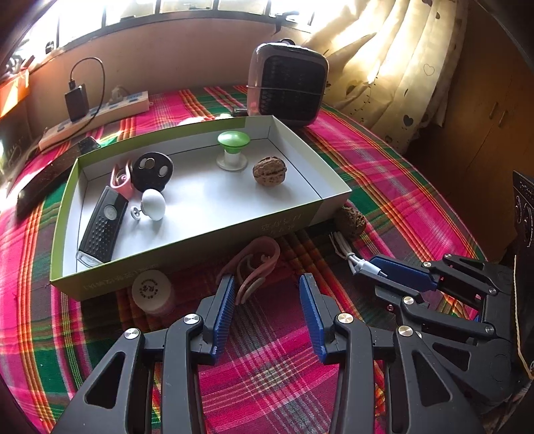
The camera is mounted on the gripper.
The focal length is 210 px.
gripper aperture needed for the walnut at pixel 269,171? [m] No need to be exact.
0.03 metres
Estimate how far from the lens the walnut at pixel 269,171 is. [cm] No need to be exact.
18 centimetres
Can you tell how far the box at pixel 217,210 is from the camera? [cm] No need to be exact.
17 centimetres
